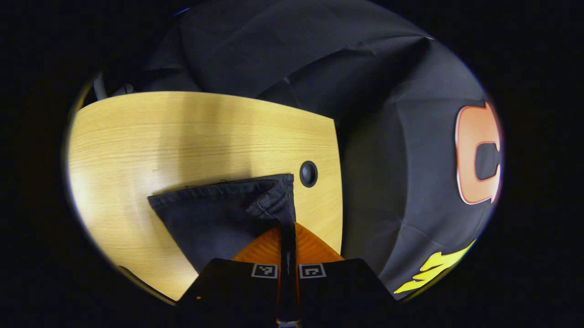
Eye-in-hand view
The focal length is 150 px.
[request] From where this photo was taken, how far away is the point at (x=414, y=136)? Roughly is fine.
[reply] 22 centimetres
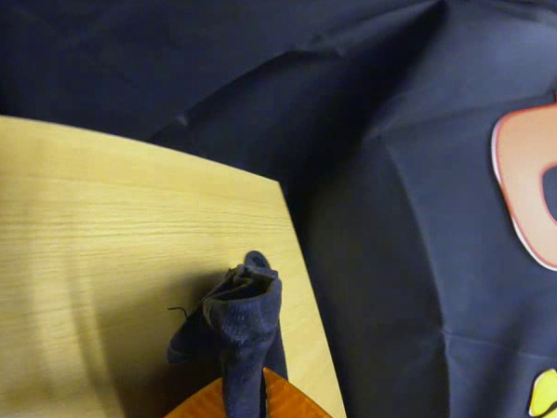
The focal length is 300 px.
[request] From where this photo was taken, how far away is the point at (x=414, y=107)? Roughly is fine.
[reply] 41 centimetres
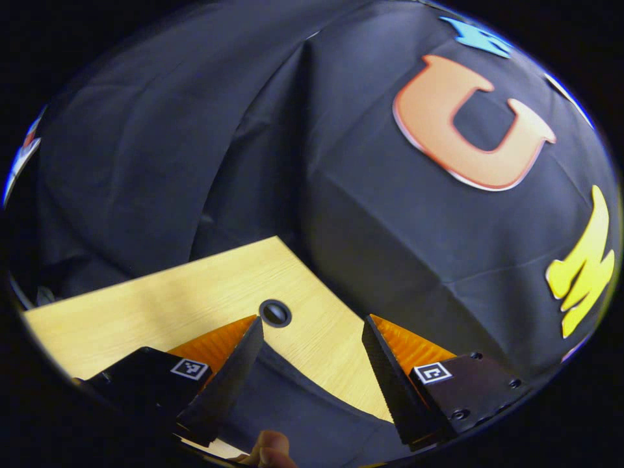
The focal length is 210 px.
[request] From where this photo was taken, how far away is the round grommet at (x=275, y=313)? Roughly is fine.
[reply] 32 centimetres
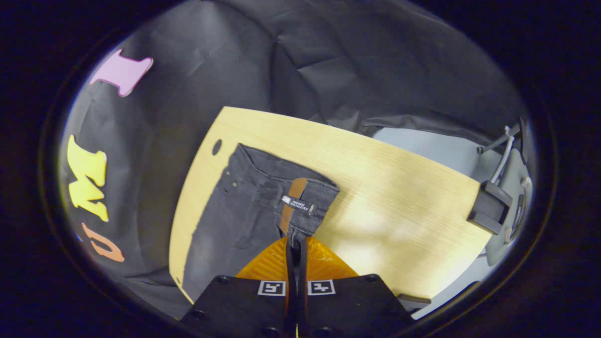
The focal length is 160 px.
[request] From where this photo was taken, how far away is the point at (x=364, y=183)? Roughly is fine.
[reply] 19 centimetres
